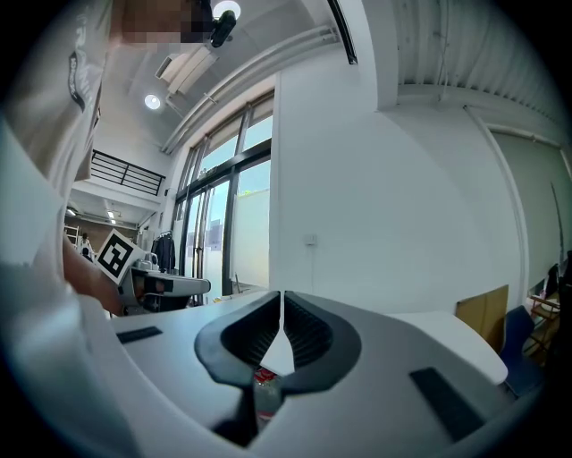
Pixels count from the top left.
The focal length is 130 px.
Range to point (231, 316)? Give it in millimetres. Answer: 62
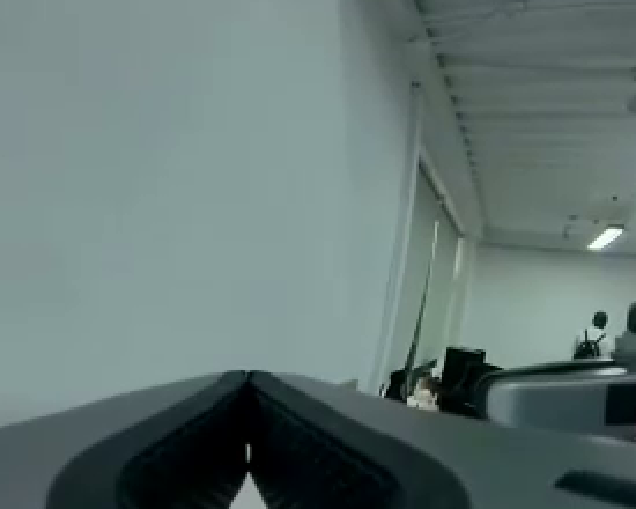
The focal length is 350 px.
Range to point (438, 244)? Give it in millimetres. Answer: 3458
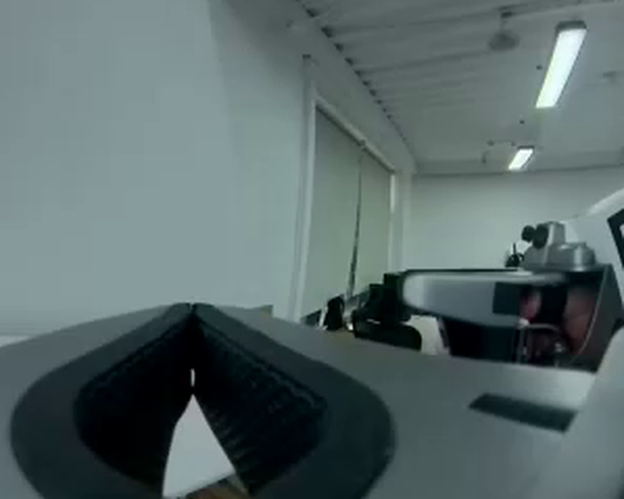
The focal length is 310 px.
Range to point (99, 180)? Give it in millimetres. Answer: 795
